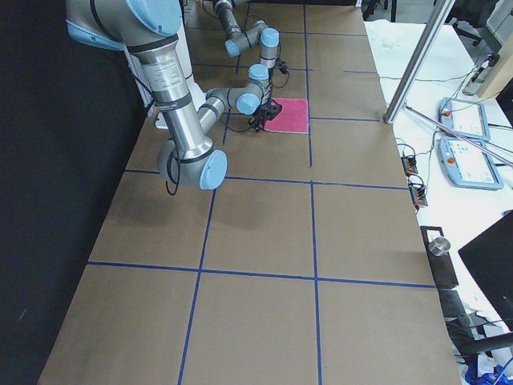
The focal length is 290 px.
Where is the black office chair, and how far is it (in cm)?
(476, 13), 298.2 cm
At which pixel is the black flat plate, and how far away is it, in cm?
(442, 267), 106.6 cm
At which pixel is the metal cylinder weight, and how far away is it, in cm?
(438, 246), 108.0 cm
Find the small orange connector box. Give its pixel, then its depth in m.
(409, 162), 1.379 m
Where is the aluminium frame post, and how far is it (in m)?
(417, 70), 1.189 m
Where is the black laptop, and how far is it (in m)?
(489, 257), 0.882 m
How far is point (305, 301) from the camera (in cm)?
95.9
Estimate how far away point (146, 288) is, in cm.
98.3
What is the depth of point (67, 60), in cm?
95.4
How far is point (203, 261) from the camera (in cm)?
103.9
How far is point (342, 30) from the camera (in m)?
1.955
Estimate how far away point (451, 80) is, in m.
1.803
